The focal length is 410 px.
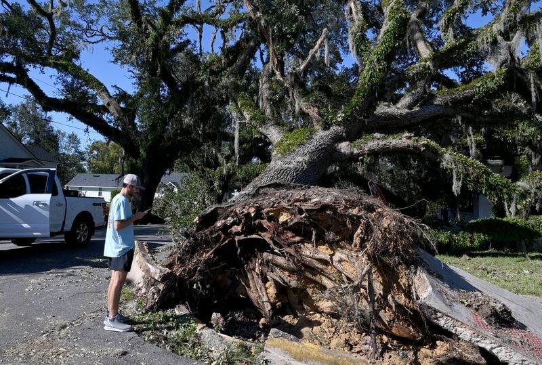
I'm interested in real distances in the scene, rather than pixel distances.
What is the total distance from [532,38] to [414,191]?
6593 millimetres

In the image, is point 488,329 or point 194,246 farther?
point 194,246

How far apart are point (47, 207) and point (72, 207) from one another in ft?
4.57

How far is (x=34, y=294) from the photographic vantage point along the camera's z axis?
5.97 meters

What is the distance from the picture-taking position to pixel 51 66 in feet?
63.0

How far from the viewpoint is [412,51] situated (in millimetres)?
16891

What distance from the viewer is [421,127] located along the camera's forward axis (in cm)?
1647

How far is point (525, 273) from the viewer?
9039mm

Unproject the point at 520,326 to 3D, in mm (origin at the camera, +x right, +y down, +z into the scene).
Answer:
(2783, 1609, 4516)

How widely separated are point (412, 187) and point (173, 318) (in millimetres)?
13518

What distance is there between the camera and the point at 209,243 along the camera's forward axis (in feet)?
18.9

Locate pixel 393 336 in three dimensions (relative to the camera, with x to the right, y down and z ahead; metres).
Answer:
(1.52, 1.90, 4.99)

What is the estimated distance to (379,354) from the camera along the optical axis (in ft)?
14.8

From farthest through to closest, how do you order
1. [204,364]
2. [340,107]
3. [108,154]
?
[108,154], [340,107], [204,364]

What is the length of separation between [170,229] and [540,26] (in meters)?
12.1

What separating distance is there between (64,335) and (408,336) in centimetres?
396

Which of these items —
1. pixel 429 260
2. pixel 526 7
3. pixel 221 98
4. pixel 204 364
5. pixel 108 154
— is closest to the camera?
pixel 204 364

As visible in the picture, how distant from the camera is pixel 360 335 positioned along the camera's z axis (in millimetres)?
5078

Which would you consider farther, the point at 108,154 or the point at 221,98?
the point at 108,154

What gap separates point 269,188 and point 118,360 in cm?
299

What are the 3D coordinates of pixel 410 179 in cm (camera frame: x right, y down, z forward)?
(565, -14, 1644)

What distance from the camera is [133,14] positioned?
18.0 metres

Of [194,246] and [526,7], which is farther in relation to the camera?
[526,7]
